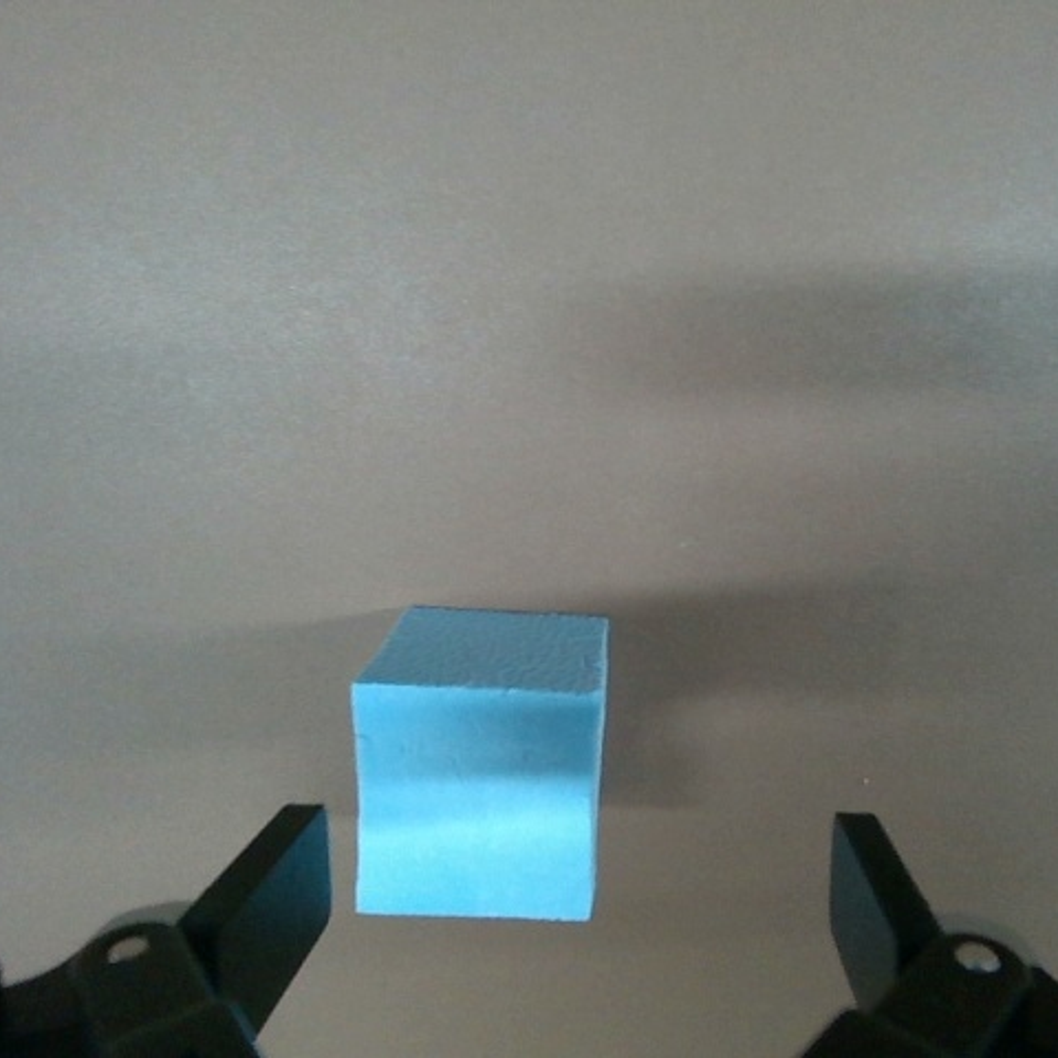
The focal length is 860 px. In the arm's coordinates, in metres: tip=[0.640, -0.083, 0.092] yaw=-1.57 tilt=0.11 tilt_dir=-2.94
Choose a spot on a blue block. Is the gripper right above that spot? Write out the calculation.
Blue block: at (474, 774)
Going straight down, the gripper lands at: (587, 777)
Gap right in the image ~ -0.026 m
Gap up in the image ~ 0.002 m
Image right, in the arm's axes = (cos(yaw), sin(yaw)) = (cos(-1.57), sin(-1.57)) = (0.001, -1.000)
Image up, in the arm's axes = (-sin(yaw), cos(yaw)) = (1.000, 0.001)
Move = gap right * image right + gap up * image up = -0.026 * (0.001, -1.000) + 0.002 * (1.000, 0.001) = (0.002, 0.026) m
Goal = tip + move = (0.640, -0.083) + (0.002, 0.026) = (0.642, -0.057) m
Distance to move = sqrt(0.002**2 + 0.026**2) = 0.026 m
Lined up (within 0.02 m)? 0.026 >= 0.02, so no
